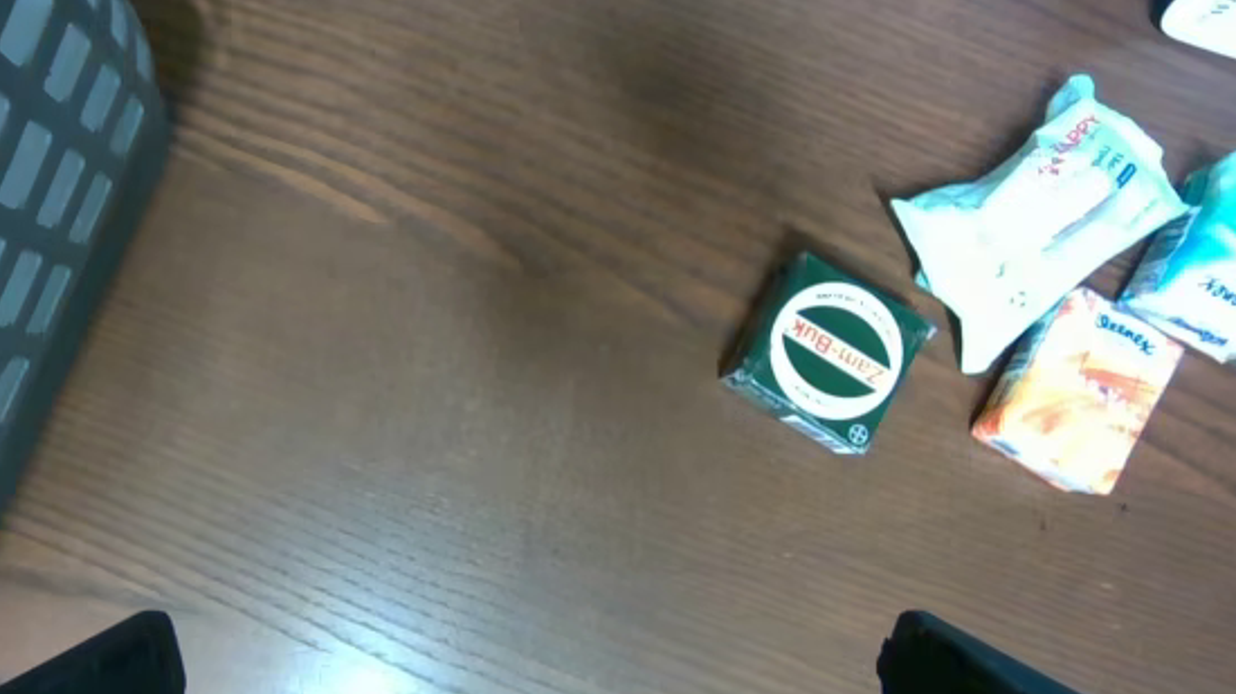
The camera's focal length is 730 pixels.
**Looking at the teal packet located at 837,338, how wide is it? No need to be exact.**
Just about 65 millimeters.

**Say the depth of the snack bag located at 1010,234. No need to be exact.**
301 millimeters.

